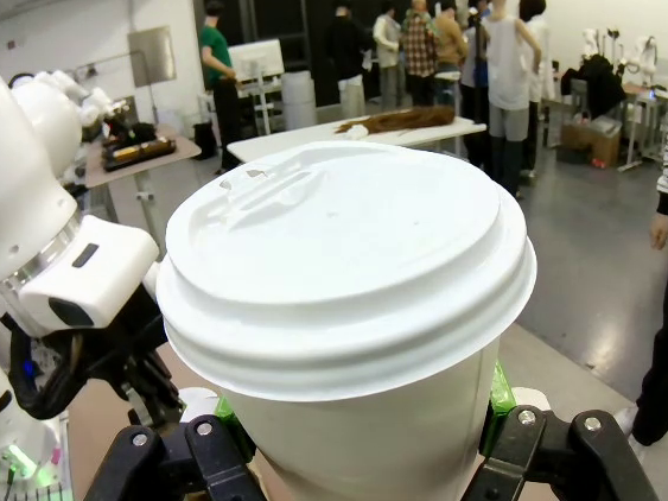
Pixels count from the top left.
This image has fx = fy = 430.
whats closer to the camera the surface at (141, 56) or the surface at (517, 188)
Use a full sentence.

Weighing the surface at (141, 56) against the surface at (517, 188) for camera distance, the nearer is the surface at (517, 188).

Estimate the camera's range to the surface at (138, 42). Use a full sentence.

From the lens, the surface at (138, 42) is about 5.2 m away.

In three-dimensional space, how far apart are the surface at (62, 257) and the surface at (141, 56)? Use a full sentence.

The Euclidean distance from the surface at (62, 257) to the surface at (141, 56) measures 6.4 m.

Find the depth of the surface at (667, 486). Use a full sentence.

Seen from the camera, the surface at (667, 486) lies at a depth of 1.1 m.

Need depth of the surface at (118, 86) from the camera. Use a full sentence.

In camera coordinates, the surface at (118, 86) has a depth of 5.3 m.

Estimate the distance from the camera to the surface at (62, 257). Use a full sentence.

The surface at (62, 257) appears at a camera distance of 0.2 m.

